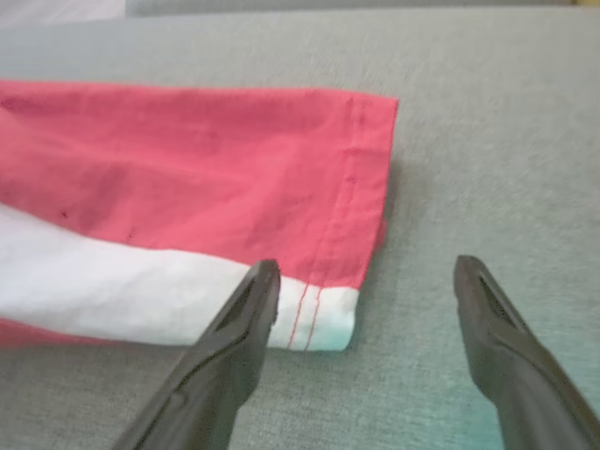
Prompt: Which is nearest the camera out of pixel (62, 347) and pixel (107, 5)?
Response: For pixel (62, 347) versus pixel (107, 5), closer to the camera is pixel (62, 347).

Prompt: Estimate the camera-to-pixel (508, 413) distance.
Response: Pixel (508, 413) sits 6.9 centimetres from the camera.

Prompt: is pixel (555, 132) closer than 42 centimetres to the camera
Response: yes

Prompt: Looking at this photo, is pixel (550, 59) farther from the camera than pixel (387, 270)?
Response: yes

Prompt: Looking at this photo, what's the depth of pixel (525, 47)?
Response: In this image, the depth of pixel (525, 47) is roughly 24.2 centimetres.

